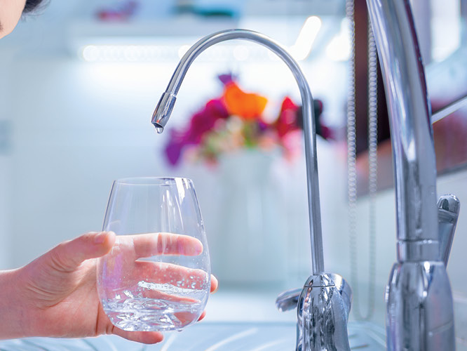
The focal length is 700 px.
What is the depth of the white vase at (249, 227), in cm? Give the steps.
Edges: (249, 150), (249, 287)
Physical span: about 33.2 cm
Apparent span = 287 - 150 = 137 px
Distance from the camera = focal length * physical span / apparent span = 700 * 33.2 / 137 = 169.6 cm
